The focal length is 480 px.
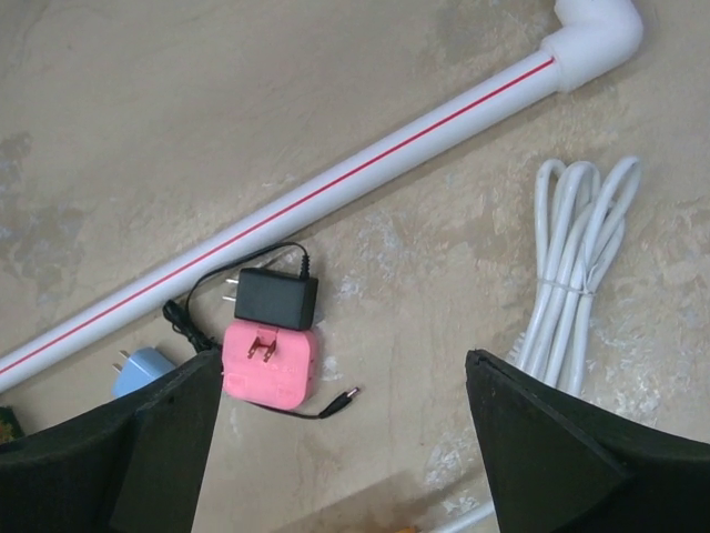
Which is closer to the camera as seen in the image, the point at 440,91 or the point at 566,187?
the point at 566,187

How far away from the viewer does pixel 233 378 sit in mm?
335

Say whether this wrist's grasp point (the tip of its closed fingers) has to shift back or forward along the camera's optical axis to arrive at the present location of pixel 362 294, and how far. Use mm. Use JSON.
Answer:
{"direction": "forward", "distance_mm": 179}

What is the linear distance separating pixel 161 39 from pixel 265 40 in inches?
3.39

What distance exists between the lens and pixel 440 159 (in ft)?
1.02

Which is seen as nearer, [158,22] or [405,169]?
[405,169]

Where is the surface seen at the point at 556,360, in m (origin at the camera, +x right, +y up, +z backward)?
(0.118, -0.055, -0.282)

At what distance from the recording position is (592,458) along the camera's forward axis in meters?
0.07

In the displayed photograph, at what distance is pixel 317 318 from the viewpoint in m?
0.34

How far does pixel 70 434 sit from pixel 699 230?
0.32 metres

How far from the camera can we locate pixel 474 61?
30.3 centimetres

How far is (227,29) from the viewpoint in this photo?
1.135 ft

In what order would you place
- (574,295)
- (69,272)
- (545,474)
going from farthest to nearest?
(69,272) → (574,295) → (545,474)

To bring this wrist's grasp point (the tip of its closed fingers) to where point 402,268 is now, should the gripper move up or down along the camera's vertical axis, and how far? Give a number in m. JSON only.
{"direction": "up", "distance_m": 0.027}

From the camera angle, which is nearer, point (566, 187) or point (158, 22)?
point (566, 187)

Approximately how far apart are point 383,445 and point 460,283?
123 millimetres

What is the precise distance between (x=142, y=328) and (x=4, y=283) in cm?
14.3

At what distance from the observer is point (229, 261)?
1.073 feet

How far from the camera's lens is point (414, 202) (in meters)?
0.32

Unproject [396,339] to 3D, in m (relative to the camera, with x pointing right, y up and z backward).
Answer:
(0.028, -0.049, -0.322)

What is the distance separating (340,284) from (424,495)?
0.15 metres

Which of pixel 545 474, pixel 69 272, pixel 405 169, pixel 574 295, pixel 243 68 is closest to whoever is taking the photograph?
pixel 545 474

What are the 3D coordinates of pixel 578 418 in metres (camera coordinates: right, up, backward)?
(0.040, -0.027, -0.086)

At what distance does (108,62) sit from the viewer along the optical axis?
14.68 inches

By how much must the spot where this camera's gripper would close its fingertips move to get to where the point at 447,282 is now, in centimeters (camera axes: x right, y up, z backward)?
(6.3, 1.8, -16.5)

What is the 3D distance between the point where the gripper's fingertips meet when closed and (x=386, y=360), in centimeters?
18.2

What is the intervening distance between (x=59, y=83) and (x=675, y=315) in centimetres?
47.2
